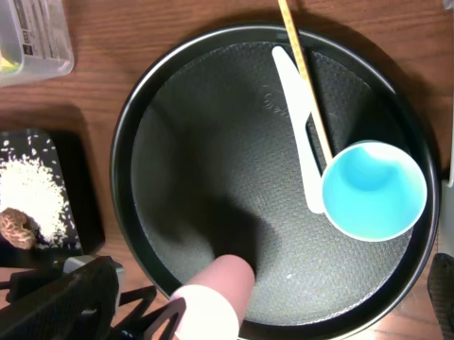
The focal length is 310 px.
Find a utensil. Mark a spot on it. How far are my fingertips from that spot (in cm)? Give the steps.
Where the fingertips would meet: at (271, 281), depth ≈ 9.5 cm
Utensil: at (292, 83), depth ≈ 29.9 cm
Ahead = object depth − fingertip depth = 29.9 − 9.5 = 20.4 cm
Right of the fingertips ≈ 2.0 cm
Down from the fingertips ≈ -11.8 cm
Total distance = √(ahead² + right² + down²) = √(20.4² + 2.0² + (-11.8)²) = 23.7 cm
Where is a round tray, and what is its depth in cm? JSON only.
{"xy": [206, 183], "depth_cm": 35.7}
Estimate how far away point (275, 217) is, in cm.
34.4
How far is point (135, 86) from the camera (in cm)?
33.1
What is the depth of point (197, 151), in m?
0.350
